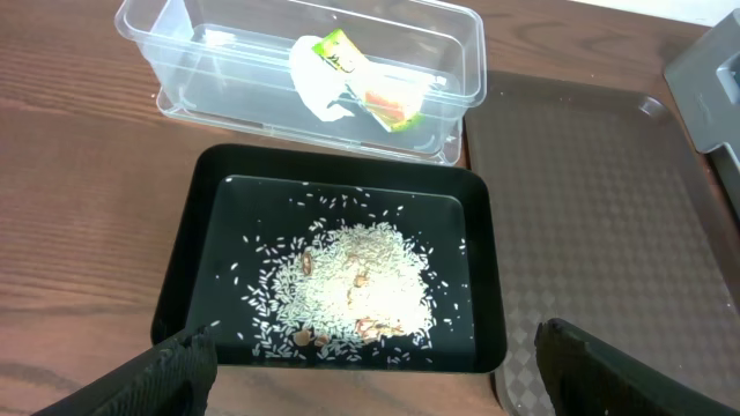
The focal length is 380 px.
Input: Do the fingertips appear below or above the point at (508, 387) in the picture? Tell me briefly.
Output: The fingertips appear above the point at (508, 387) in the picture.
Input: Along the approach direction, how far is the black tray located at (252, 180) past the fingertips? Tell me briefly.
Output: 27.3 cm more.
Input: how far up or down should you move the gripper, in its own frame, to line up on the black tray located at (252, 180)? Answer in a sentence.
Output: Move the gripper 6.6 cm down.
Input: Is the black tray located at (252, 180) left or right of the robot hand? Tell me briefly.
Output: Left for the black tray located at (252, 180).
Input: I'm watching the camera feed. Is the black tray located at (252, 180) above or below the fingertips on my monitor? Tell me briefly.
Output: In the camera image, the black tray located at (252, 180) is above the fingertips.
